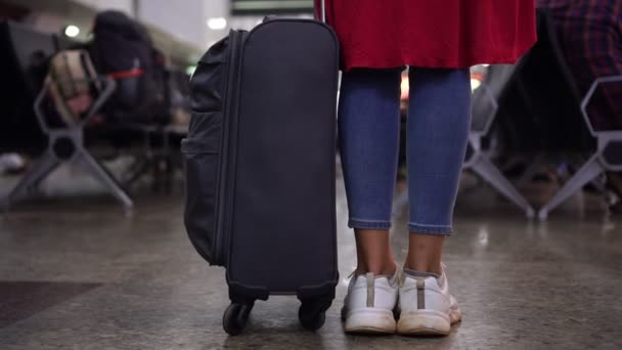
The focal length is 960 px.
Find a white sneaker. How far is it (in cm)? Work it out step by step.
Location: (427, 306)
Edges: (405, 272), (442, 335)
Span in the image = √((442 - 405)² + (335 - 272)²) = 73 px
Physical span ≈ 13.6 cm
Depth = focal length × physical span / span in the image = 960 × 13.6 / 73 = 178.8 cm
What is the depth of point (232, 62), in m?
1.753
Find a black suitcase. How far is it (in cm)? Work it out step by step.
Location: (265, 166)
Edges: (243, 325), (265, 22)
Span in the image = √((265 - 243)² + (325 - 22)²) = 304 px
Physical span ≈ 55.3 cm
Depth = focal length × physical span / span in the image = 960 × 55.3 / 304 = 174.6 cm
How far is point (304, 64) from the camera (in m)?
1.750
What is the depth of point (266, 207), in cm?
174.7
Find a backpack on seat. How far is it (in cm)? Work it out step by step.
Location: (72, 85)
Edges: (72, 50), (73, 125)
Span in the image = √((73 - 72)² + (125 - 50)²) = 75 px
Physical span ≈ 30.1 cm
Depth = focal length × physical span / span in the image = 960 × 30.1 / 75 = 385.3 cm
